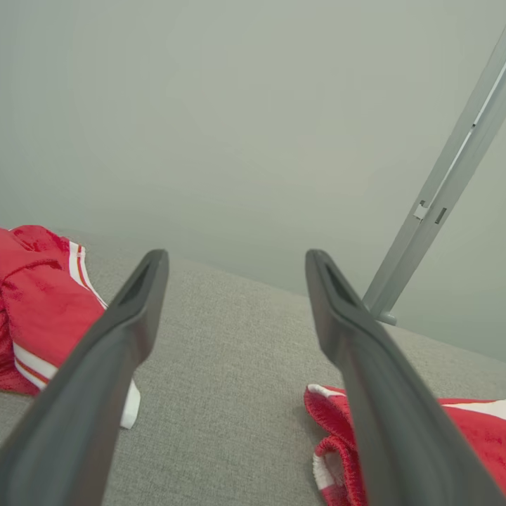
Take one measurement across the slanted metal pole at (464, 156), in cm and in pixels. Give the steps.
True span: about 7.5 cm
Endpoints: (444, 146), (478, 164)
Span in pixels = sqrt((478 - 444)^2 + (164 - 146)^2) = 38 px
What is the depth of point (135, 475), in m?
0.21
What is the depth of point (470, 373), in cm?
41.7
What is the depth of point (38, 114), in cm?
70.3
